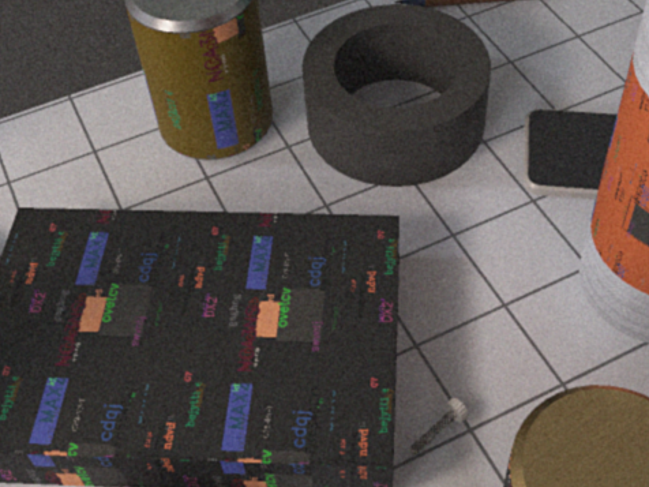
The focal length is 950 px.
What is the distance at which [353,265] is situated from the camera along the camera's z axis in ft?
1.642

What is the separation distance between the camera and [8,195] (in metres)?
0.591

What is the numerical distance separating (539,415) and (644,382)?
0.153m

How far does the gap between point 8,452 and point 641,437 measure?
0.921 feet

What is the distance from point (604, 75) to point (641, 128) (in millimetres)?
232

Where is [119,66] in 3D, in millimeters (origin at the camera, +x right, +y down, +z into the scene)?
(-384, -332, 1785)

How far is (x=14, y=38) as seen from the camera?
1850mm

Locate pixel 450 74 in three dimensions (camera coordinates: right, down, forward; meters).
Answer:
(0.080, -0.107, 0.600)

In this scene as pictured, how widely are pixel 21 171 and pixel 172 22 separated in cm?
15.9

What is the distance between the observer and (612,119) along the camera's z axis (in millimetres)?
592

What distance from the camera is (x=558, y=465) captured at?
347mm

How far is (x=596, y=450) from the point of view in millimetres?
349

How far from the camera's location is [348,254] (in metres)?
0.505

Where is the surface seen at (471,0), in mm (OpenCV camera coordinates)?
(105, -174, 675)

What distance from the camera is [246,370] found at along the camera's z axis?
0.465 metres

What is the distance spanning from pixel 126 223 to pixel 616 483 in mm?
299

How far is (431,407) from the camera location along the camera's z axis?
0.486 meters
